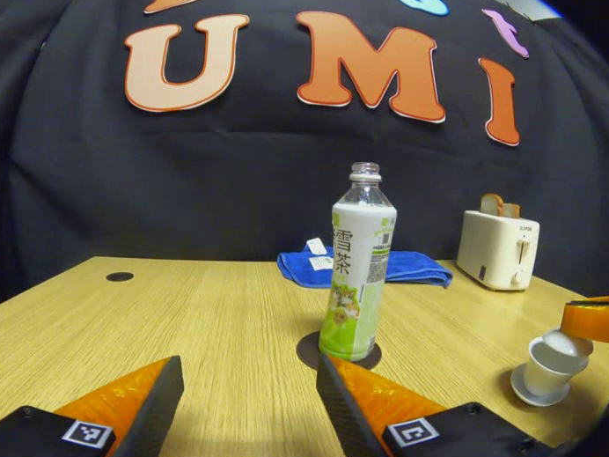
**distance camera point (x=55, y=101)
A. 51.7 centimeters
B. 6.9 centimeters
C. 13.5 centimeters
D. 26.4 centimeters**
A

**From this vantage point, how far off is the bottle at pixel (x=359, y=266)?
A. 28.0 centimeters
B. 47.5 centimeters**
A

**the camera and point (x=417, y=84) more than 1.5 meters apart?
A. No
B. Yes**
A

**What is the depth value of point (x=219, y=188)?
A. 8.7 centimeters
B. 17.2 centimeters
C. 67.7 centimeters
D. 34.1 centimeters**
C

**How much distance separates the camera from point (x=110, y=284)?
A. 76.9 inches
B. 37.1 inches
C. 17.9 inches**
C

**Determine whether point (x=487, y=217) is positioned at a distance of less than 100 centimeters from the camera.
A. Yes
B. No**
A

